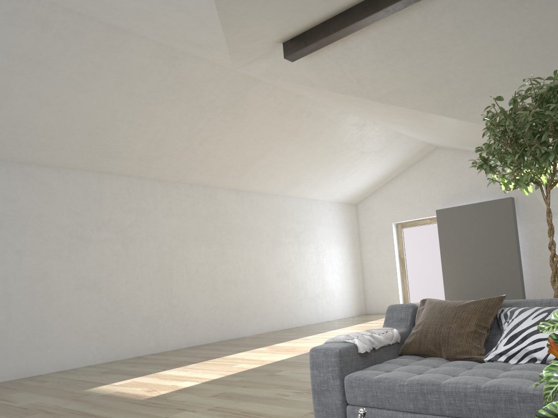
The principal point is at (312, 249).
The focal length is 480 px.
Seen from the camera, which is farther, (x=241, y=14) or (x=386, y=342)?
(x=241, y=14)

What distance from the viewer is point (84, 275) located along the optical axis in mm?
6805

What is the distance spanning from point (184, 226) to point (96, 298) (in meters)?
1.92

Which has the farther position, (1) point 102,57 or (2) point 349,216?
(2) point 349,216

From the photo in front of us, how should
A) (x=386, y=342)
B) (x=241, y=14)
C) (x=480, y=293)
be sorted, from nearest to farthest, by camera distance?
(x=386, y=342), (x=241, y=14), (x=480, y=293)

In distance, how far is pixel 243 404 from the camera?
3678 millimetres

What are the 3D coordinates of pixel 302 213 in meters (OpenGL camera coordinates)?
(-0.23, 0.78, -10.60)

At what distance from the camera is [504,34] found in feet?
16.5

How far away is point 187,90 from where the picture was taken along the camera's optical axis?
20.5 feet

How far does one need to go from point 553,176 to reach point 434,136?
6341 millimetres

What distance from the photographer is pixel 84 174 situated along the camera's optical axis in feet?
22.8

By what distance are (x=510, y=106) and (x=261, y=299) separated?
554cm

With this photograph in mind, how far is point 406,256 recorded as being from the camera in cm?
1161

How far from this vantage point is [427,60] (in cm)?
555

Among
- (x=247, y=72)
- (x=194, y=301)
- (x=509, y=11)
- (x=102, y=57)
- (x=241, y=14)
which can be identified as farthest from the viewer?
(x=194, y=301)

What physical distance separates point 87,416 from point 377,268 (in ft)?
29.0

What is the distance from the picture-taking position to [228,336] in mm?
8654

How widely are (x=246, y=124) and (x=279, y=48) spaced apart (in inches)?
72.5

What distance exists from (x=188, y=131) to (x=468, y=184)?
244 inches

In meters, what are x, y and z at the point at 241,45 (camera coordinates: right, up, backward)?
(-0.74, 2.12, -5.03)

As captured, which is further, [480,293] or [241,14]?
[480,293]

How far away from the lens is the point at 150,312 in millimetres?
7524

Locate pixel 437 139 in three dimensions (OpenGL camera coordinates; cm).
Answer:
(243, 213, -941)
